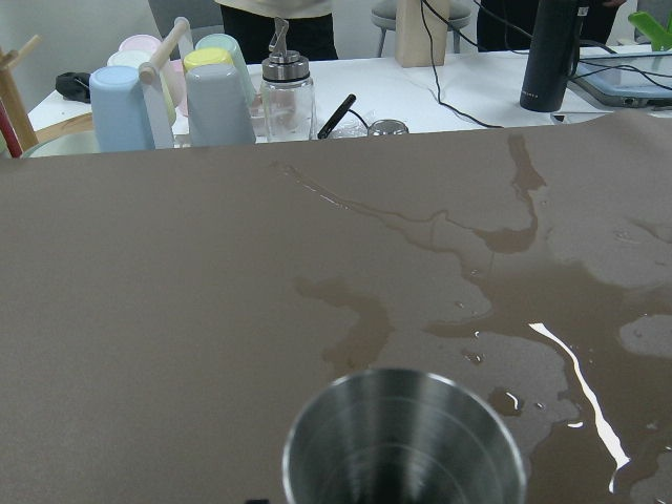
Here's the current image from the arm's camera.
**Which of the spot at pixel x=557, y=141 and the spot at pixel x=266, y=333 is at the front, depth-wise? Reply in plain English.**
Between the spot at pixel x=266, y=333 and the spot at pixel x=557, y=141, the nearer to the camera turns out to be the spot at pixel x=266, y=333.

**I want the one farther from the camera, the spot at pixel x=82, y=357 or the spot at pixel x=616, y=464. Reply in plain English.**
Given the spot at pixel x=82, y=357 and the spot at pixel x=616, y=464, the farther one from the lens is the spot at pixel x=82, y=357.

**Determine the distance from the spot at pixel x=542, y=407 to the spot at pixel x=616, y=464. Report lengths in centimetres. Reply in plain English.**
The segment joining the spot at pixel x=542, y=407 and the spot at pixel x=616, y=464 has a length of 3.8 centimetres.

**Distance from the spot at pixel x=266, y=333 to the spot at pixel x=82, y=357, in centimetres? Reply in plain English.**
The real-world distance between the spot at pixel x=82, y=357 and the spot at pixel x=266, y=333 is approximately 10.3 centimetres.

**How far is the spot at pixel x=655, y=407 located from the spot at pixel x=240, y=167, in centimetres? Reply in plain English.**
The straight-line distance between the spot at pixel x=655, y=407 and the spot at pixel x=240, y=167 is 36.7 centimetres.

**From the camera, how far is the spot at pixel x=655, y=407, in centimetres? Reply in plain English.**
The spot at pixel x=655, y=407 has a depth from the camera of 24.0 centimetres.

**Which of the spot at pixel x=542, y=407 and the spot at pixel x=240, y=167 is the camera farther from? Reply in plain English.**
Between the spot at pixel x=542, y=407 and the spot at pixel x=240, y=167, the object deeper in the scene is the spot at pixel x=240, y=167.

